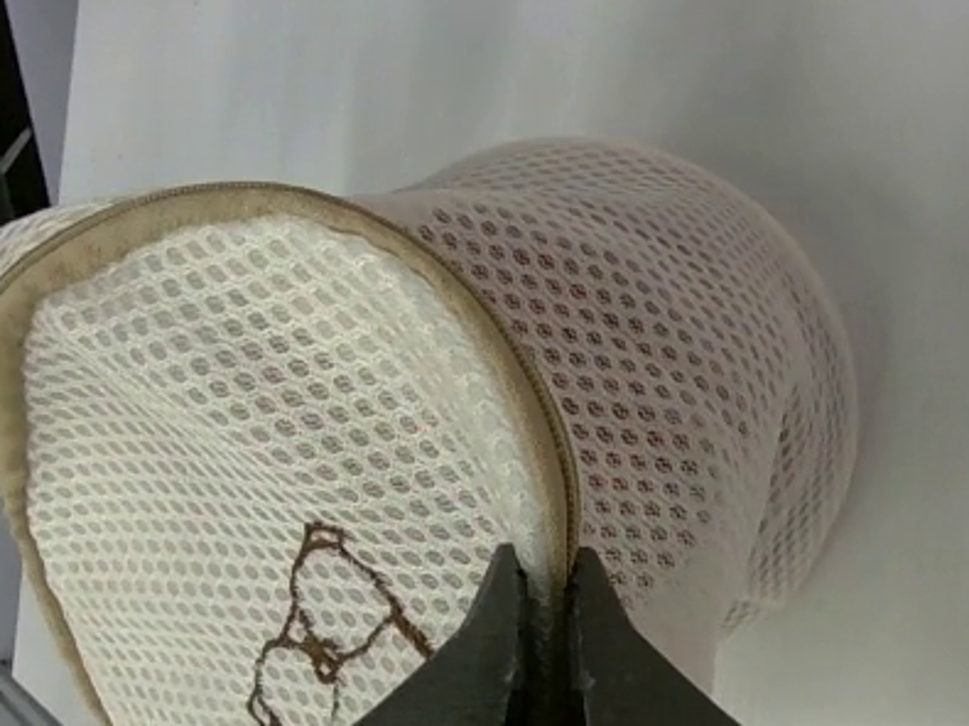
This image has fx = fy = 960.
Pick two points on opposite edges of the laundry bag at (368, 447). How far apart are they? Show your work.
Physical span ≈ 20.4 cm
Endpoints: (4, 499), (852, 379)
Span in pixels = √((852 - 4)² + (499 - 379)²) = 856 px
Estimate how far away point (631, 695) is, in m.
0.089
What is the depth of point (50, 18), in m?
0.716
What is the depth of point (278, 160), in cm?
48.4
